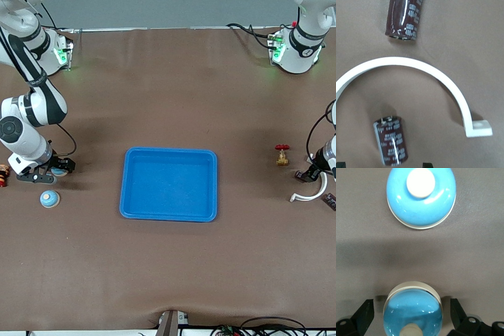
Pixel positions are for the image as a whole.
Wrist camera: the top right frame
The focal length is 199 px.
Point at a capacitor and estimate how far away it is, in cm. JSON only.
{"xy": [390, 141], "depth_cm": 20.2}
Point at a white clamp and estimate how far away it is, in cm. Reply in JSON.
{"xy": [395, 61], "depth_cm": 18.9}
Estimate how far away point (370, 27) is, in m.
0.205
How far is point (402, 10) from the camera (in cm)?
17.4
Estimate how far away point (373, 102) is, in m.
0.222
